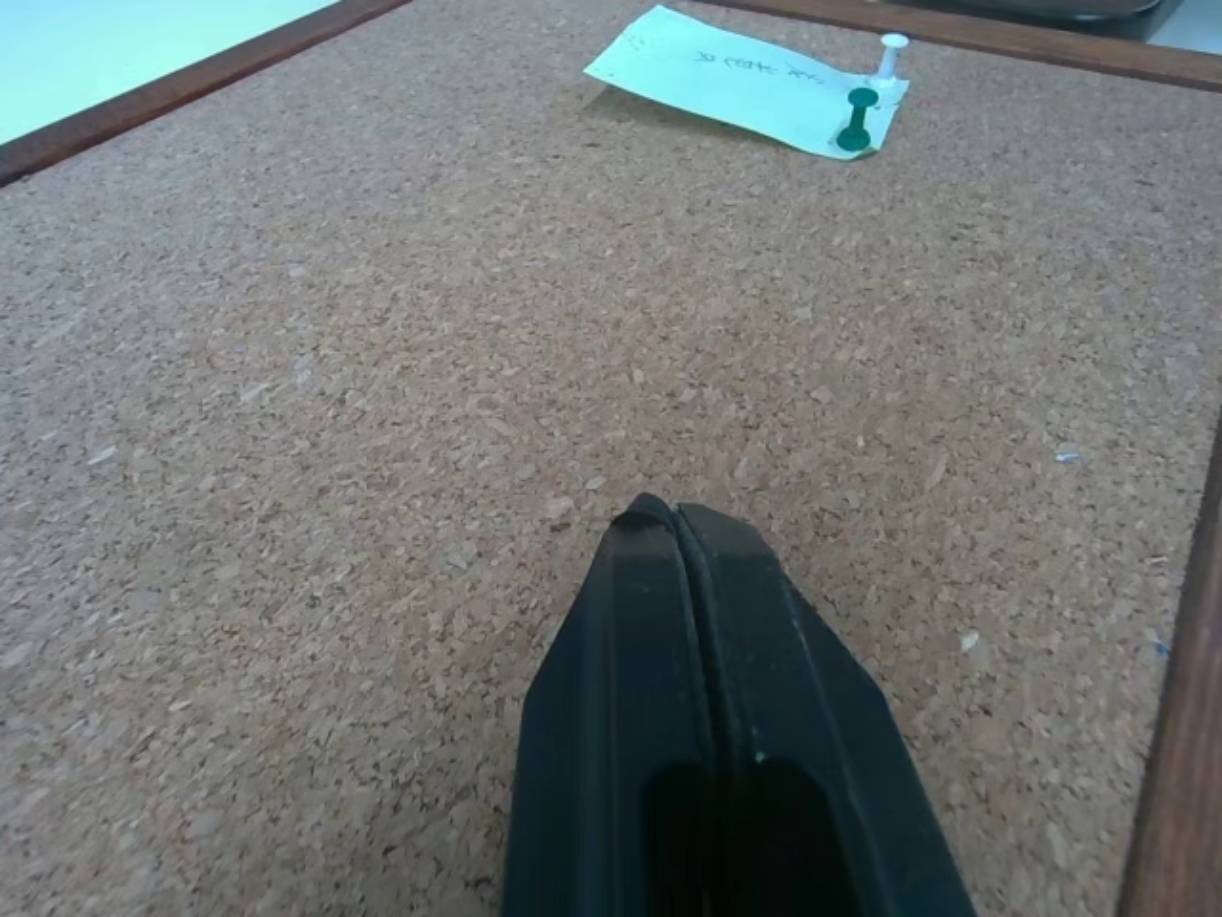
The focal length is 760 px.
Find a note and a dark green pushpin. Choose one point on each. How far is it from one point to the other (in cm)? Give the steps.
Note: at (690, 65), depth: about 20.7 cm
Dark green pushpin: at (854, 138), depth: about 17.9 cm
Difference across the image: about 4.9 cm
Depth difference = 20.7 - 17.9 = 2.8 cm
Total distance = sqrt(difference across the image^2 + depth difference^2) = sqrt(4.9^2 + 2.8^2) = 5.6 cm
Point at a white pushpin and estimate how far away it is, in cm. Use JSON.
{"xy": [892, 42], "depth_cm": 19.6}
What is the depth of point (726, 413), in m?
0.12
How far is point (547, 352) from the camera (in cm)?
13.7
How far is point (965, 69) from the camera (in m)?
0.21
